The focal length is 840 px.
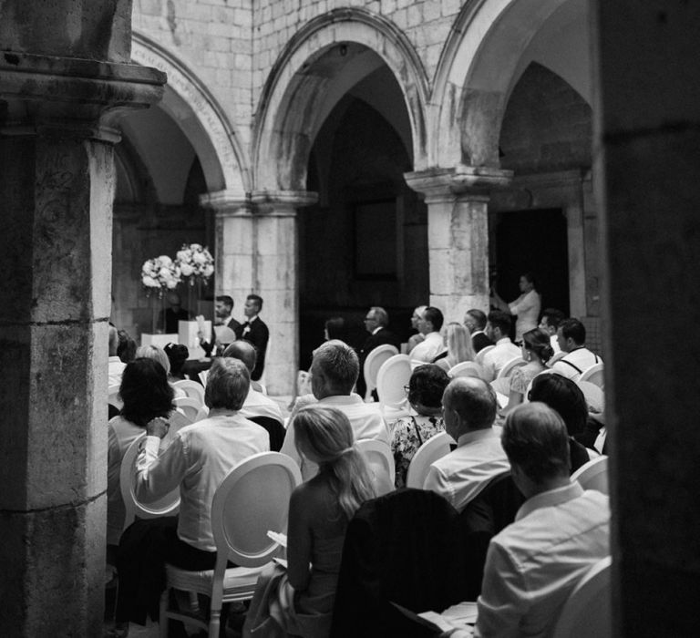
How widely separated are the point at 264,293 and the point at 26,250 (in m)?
7.87

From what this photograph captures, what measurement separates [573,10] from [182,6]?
4497 millimetres

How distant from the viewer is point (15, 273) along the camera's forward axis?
2721 millimetres

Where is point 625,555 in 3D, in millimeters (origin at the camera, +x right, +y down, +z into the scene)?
(431, 370, 1318)

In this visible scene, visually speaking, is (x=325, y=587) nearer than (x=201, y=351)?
Yes

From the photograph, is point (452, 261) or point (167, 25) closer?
point (452, 261)

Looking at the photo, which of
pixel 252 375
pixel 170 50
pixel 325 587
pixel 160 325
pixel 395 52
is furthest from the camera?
pixel 160 325

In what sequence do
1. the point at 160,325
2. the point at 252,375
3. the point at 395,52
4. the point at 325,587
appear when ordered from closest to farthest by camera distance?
the point at 325,587 → the point at 252,375 → the point at 395,52 → the point at 160,325

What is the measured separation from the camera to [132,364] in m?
3.50

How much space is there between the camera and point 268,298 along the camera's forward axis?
10.6 meters

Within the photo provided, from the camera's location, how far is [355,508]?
2.39m

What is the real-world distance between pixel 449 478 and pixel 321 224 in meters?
13.3

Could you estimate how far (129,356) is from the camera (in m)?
5.38

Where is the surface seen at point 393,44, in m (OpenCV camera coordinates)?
(0.43, -2.74, 8.41)

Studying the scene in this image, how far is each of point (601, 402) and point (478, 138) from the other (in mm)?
4400

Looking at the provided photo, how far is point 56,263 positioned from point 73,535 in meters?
0.90

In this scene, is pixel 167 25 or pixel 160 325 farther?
pixel 160 325

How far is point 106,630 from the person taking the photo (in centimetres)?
345

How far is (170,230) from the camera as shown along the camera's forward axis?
14.7 meters

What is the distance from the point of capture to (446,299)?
8031mm

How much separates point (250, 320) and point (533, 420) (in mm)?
6402

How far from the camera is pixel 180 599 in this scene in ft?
10.8

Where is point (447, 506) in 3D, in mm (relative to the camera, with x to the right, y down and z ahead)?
(257, 491, 2209)
